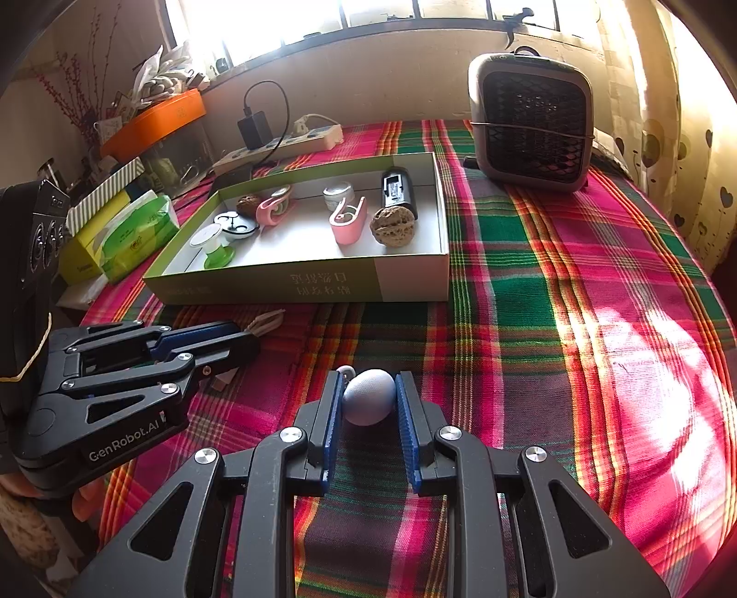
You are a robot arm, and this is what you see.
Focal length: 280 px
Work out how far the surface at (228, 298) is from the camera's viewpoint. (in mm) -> 185
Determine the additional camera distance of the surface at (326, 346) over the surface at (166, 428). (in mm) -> 73
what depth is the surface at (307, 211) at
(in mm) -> 255
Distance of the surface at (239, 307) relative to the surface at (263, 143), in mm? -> 388
